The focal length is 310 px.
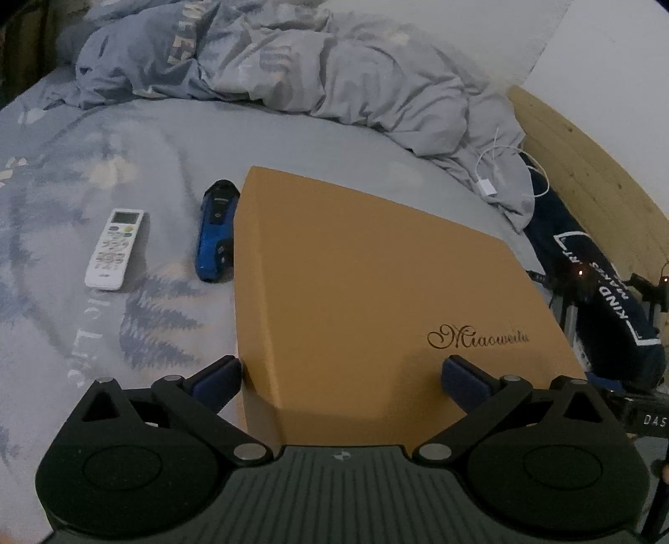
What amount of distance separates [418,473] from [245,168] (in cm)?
51.6

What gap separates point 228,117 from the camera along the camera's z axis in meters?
0.565

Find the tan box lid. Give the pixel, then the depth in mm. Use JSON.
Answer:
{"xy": [376, 293], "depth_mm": 163}

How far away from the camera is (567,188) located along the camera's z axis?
0.965 meters

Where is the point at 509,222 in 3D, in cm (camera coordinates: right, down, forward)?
(50.1, -19.9, 84.1)

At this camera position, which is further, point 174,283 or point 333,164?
point 333,164

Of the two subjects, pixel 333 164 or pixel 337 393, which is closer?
pixel 337 393

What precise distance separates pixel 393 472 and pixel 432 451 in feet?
0.038

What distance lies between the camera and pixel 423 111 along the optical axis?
803mm

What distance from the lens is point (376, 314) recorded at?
0.154 m

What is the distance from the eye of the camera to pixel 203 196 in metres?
0.398

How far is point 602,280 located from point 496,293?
70.3 centimetres

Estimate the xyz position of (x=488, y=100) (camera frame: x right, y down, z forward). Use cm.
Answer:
(55.0, -71.6, 94.2)

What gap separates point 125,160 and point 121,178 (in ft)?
0.170

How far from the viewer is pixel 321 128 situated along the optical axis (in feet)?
2.295

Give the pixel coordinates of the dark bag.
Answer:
(619, 301)

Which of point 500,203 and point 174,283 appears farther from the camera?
point 500,203

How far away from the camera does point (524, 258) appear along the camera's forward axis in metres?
0.729

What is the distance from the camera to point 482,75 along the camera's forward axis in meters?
0.937
